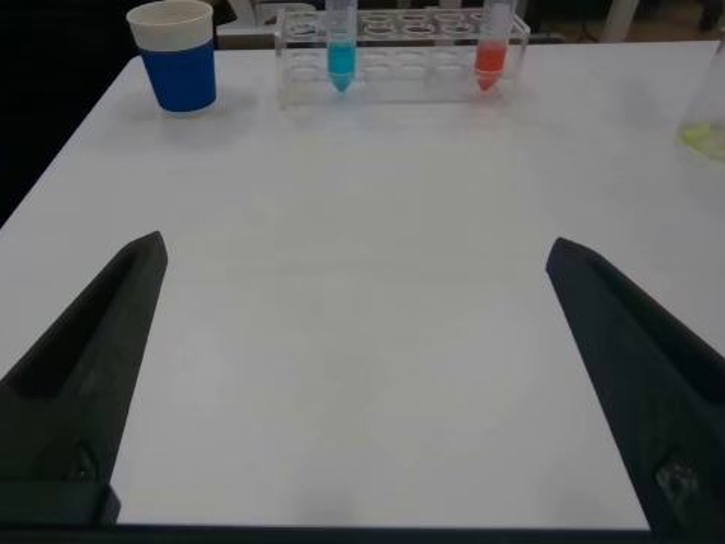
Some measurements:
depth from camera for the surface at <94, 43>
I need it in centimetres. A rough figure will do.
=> Around 75 centimetres.
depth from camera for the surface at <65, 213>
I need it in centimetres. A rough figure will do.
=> Around 36 centimetres.
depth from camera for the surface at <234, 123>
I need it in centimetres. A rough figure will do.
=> Around 47 centimetres.
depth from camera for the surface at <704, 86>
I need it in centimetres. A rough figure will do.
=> Around 43 centimetres.
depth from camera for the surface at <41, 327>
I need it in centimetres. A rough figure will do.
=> Around 28 centimetres.
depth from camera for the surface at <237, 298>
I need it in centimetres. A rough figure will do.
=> Around 30 centimetres.
